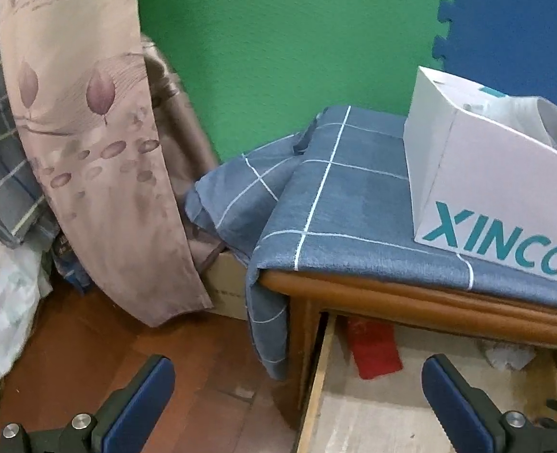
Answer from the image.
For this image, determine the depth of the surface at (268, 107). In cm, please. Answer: I'd say 57.3 cm.
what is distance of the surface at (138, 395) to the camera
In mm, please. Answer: I'd estimate 75 mm.
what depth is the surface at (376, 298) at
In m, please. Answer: Roughly 0.198 m from the viewpoint.
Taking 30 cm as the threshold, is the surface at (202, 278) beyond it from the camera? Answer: yes
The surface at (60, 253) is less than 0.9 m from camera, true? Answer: yes
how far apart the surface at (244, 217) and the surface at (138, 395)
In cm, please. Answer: It comes to 42.5 cm.
